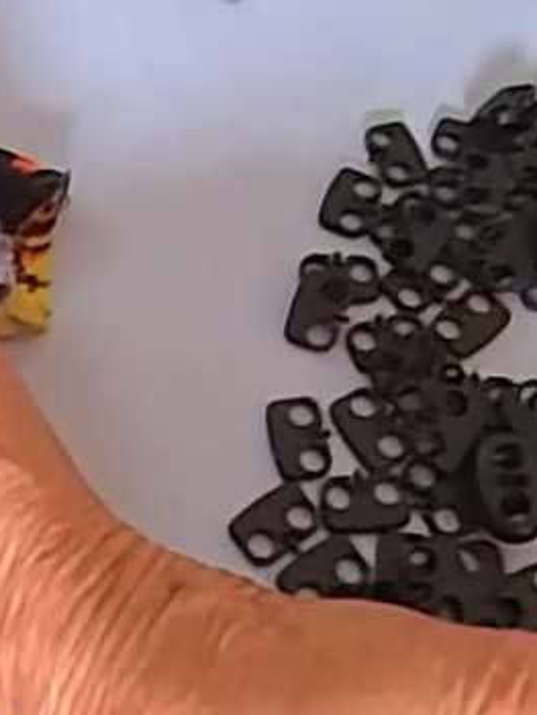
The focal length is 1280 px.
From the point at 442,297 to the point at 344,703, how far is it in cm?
12.5

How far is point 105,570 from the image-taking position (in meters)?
0.213

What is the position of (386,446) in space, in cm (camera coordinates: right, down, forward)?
(2.5, 1.8, 28.0)

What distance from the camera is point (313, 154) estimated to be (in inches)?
12.32

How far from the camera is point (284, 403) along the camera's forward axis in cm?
28.3

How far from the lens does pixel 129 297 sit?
28.9 cm

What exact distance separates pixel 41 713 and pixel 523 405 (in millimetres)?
129

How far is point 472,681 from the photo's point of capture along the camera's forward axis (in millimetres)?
200

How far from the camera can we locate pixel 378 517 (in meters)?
0.274

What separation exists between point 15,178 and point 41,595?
4.50 inches

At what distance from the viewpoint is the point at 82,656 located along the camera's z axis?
0.203 meters

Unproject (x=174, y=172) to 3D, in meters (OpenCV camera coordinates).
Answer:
(-0.023, -0.045, 0.310)

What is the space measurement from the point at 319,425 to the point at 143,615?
3.36 inches

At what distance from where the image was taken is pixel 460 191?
0.308m

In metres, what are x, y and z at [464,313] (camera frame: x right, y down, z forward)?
(0.044, -0.010, 0.296)

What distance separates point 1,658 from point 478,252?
14.8 cm

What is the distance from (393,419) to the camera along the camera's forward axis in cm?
28.3

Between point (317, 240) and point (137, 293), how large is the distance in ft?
0.146
